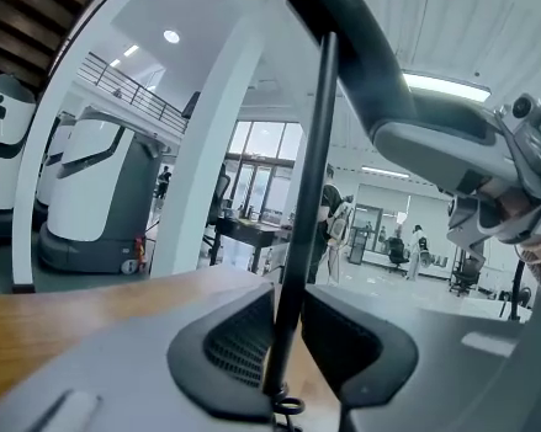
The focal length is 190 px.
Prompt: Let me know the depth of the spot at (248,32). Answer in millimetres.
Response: 1090 millimetres

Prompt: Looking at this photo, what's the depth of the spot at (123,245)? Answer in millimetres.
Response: 1207 millimetres

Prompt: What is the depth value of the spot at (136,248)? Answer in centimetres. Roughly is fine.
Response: 130 centimetres

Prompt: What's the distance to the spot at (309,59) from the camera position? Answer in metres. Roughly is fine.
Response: 1.83 metres

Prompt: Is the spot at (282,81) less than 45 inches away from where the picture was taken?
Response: No

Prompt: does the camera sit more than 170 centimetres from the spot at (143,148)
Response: No

